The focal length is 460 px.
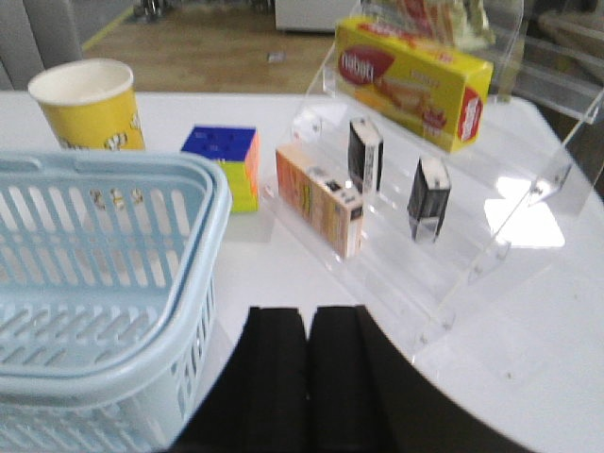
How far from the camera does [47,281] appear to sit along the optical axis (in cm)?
50.5

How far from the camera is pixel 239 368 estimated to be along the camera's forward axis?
0.090 metres

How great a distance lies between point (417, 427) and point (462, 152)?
0.447m

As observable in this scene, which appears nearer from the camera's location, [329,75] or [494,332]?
[494,332]

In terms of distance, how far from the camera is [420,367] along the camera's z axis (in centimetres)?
45.5

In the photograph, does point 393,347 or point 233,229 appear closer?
point 393,347

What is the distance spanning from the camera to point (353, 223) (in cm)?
51.9

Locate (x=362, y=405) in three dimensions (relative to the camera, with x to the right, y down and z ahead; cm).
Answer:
(1.1, 3.4, 8.3)

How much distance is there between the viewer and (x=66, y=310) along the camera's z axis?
50.5 cm

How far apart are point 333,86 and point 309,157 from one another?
9.5cm

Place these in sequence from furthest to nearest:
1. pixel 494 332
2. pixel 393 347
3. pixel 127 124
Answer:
pixel 127 124 > pixel 494 332 > pixel 393 347

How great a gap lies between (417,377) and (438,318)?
1.426ft

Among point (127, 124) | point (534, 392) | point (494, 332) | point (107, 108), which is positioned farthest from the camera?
point (127, 124)

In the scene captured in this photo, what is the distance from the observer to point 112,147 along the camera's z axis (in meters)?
0.573

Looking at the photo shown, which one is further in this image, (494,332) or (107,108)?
(107,108)

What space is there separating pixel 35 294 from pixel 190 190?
0.246m

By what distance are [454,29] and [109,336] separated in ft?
1.516

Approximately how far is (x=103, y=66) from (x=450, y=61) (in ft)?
1.384

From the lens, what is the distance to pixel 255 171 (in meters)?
0.629

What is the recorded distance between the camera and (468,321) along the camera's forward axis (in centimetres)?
49.5

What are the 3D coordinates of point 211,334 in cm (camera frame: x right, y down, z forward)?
(-9.0, 12.3, 48.3)

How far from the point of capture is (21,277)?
1.658 feet

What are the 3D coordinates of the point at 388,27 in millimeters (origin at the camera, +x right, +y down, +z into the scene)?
(97, -204, 508)
